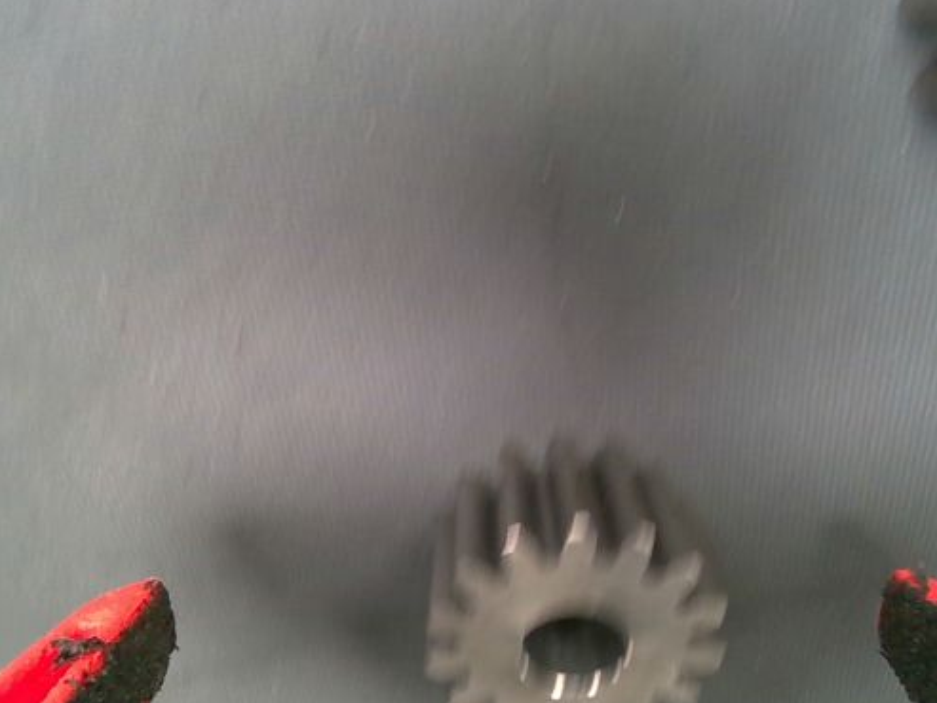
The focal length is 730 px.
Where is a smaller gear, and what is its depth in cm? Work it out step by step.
Position in the image: (573, 597)
Endpoints: (432, 590), (726, 603)
Size in pixels = √((726 - 432)² + (603 - 590)²) = 294 px
Actual size ≈ 4.1 cm
Distance from the camera = focal length · actual size / size in pixels = 730 · 4.1 / 294 = 10.2 cm
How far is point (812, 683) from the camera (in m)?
0.143
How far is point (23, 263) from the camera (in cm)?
10.1
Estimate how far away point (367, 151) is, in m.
0.095
